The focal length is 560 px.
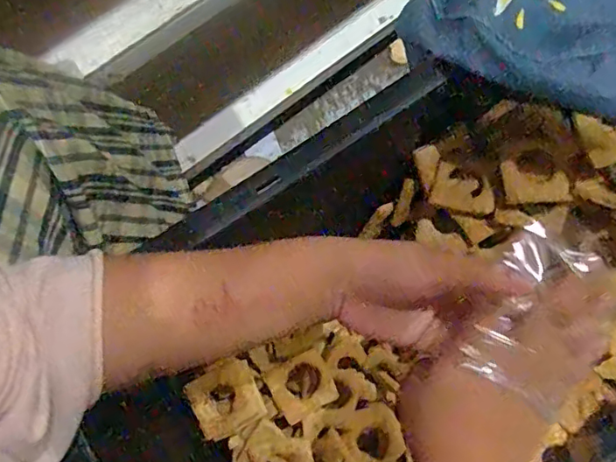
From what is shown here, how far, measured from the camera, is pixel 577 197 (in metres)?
0.46

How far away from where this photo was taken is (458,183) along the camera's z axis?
20.01 inches

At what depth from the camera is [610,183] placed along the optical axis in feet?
1.47

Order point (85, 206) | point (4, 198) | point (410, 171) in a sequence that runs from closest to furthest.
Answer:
point (4, 198) < point (85, 206) < point (410, 171)

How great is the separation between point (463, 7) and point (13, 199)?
1.127ft

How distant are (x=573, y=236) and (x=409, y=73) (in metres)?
0.20

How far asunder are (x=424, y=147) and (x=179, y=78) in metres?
0.24

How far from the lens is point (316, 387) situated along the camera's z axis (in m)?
0.54

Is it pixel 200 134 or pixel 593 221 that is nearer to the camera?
pixel 593 221

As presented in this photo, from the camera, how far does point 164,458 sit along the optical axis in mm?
488

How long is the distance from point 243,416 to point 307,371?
72mm

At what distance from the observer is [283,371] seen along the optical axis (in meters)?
0.54

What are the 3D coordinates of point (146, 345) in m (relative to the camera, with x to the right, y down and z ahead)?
(-0.090, 0.064, 0.316)

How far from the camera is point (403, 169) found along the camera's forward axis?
0.52 m

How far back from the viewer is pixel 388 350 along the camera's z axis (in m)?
0.56

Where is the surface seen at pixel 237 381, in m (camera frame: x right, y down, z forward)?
(-0.066, 0.142, 0.528)

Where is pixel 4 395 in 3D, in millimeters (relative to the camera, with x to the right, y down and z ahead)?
(-141, 77, 263)

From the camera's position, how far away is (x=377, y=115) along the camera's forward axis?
1.613 ft

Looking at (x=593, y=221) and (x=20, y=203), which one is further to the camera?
(x=593, y=221)

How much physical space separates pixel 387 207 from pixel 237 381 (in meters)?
0.22

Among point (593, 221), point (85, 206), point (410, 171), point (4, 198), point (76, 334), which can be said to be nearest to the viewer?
point (76, 334)

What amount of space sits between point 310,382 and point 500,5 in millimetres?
363

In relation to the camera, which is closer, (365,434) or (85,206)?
(85,206)
